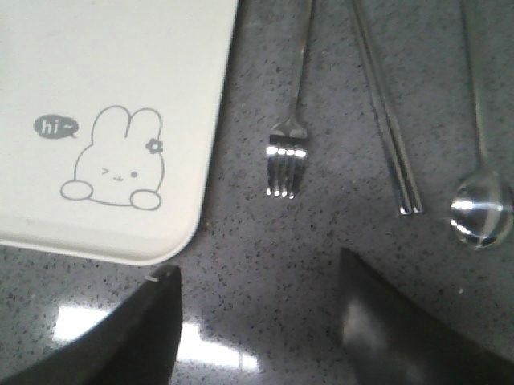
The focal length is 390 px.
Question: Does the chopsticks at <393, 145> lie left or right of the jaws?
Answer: right

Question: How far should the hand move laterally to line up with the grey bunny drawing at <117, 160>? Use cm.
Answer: 9.5 left

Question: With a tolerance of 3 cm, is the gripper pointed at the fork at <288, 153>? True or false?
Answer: True.

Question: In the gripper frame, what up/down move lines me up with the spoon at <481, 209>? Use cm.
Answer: 3.0 down

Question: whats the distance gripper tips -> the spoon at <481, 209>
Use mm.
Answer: 186

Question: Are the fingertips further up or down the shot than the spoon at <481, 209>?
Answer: Down.

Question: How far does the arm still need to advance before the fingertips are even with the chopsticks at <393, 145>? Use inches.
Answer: 6.0

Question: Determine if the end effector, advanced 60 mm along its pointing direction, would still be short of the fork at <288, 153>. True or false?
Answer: True.

